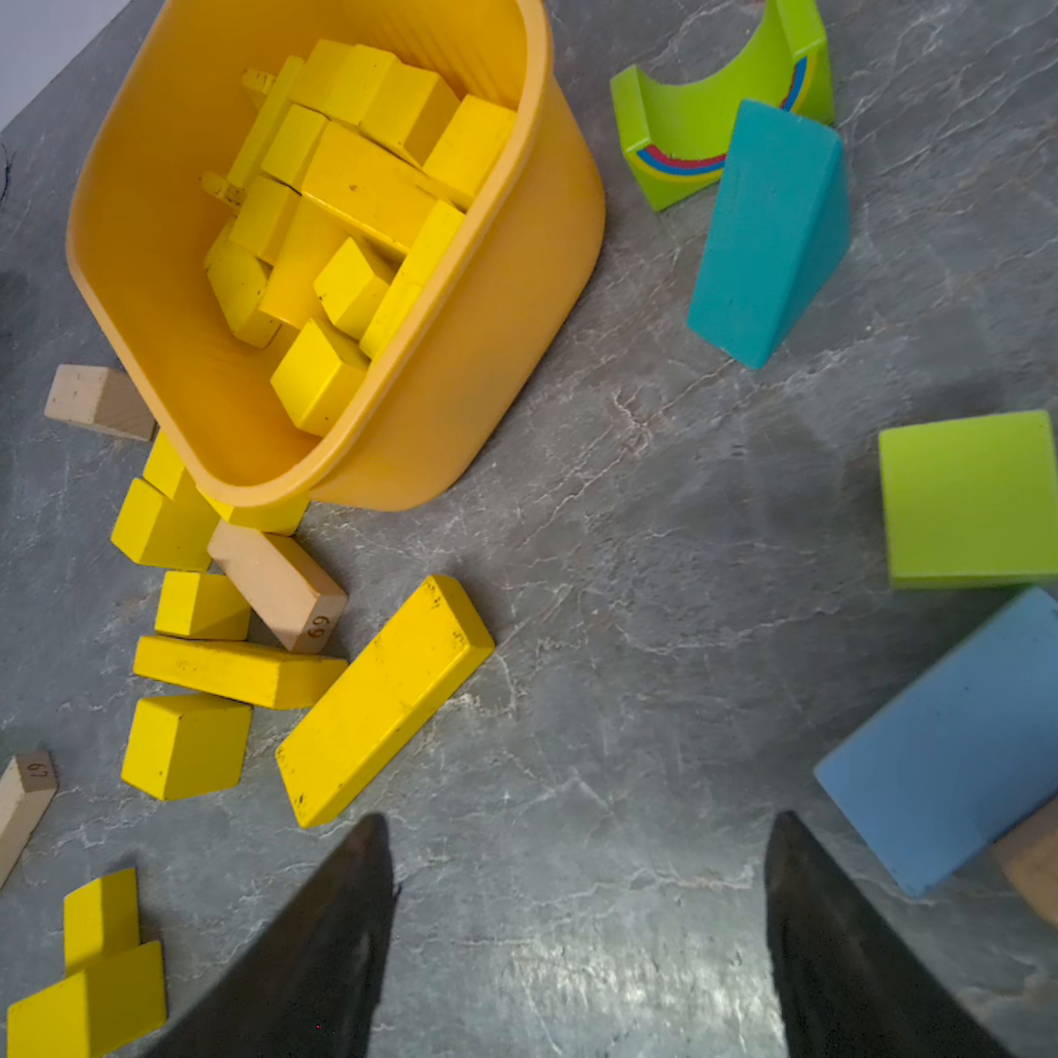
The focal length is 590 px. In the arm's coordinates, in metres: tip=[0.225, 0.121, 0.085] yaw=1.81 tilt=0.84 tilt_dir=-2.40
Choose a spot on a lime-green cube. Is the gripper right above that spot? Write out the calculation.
Lime-green cube: pixel (971, 498)
Where the gripper would land: (706, 783)
Gap right in the picture ≈ 0.064 m
Gap up in the picture ≈ 0.059 m
Picture right, in the arm's axes = (cos(yaw), sin(yaw)) = (cos(1.81), sin(1.81)) = (-0.237, 0.972)
Picture up, in the arm's axes = (-sin(yaw), cos(yaw)) = (-0.972, -0.237)
Move = gap right × picture right + gap up × picture up = 0.064 × (-0.237, 0.972) + 0.059 × (-0.972, -0.237) = (-0.073, 0.048) m
New position = tip + move = (0.225, 0.121) + (-0.073, 0.048) = (0.152, 0.169) m
Distance to move = √((-0.073)² + 0.048²) = 0.087 m
Lined up (within 0.02 m)? 0.087 ≥ 0.02, so no
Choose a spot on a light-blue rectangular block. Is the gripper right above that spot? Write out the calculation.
Light-blue rectangular block: pixel (991, 736)
Where the gripper would land: (706, 783)
Gap right in the picture ≈ 0.063 m
Gap up in the picture ≈ 0.015 m
Picture right, in the arm's axes = (cos(yaw), sin(yaw)) = (cos(1.81), sin(1.81)) = (-0.237, 0.972)
Picture up, in the arm's axes = (-sin(yaw), cos(yaw)) = (-0.972, -0.237)
Move = gap right × picture right + gap up × picture up = 0.063 × (-0.237, 0.972) + 0.015 × (-0.972, -0.237) = (-0.030, 0.058) m
New position = tip + move = (0.225, 0.121) + (-0.030, 0.058) = (0.195, 0.179) m
Distance to move = √((-0.030)² + 0.058²) = 0.065 m
Lined up (within 0.02 m)? 0.065 ≥ 0.02, so no
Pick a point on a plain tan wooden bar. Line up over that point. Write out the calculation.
Plain tan wooden bar: pixel (278, 587)
Where the gripper would land: (706, 783)
Gap right in the picture ≈ -0.164 m
Gap up in the picture ≈ 0.055 m
Picture right, in the arm's axes = (cos(yaw), sin(yaw)) = (cos(1.81), sin(1.81)) = (-0.237, 0.972)
Picture up, in the arm's axes = (-sin(yaw), cos(yaw)) = (-0.972, -0.237)
Move = gap right × picture right + gap up × picture up = -0.164 × (-0.237, 0.972) + 0.055 × (-0.972, -0.237) = (-0.015, -0.172) m
New position = tip + move = (0.225, 0.121) + (-0.015, -0.172) = (0.210, -0.051) m
Distance to move = √((-0.015)² + (-0.172)²) = 0.173 m
Lined up to begin with (within 0.02 m)? 0.173 ≥ 0.02, so no
